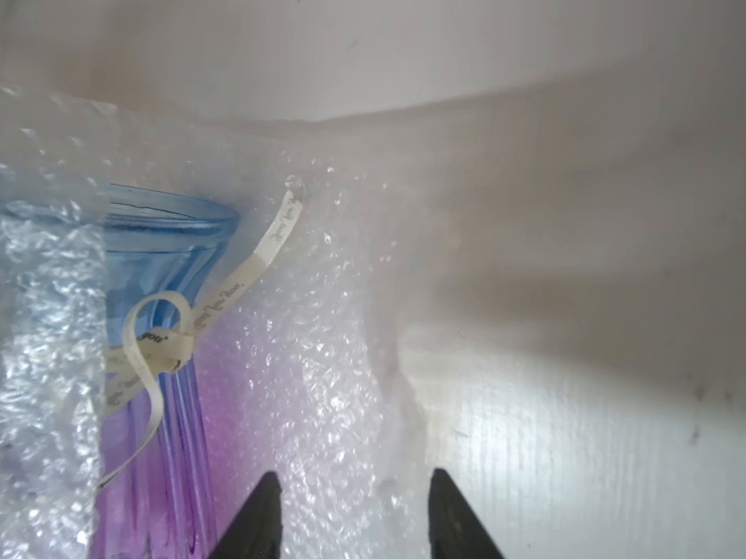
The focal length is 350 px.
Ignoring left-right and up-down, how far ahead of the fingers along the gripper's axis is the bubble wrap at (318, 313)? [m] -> 0.068 m in the pointing direction.
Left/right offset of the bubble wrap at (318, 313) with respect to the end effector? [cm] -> Roughly 1.3 cm left.
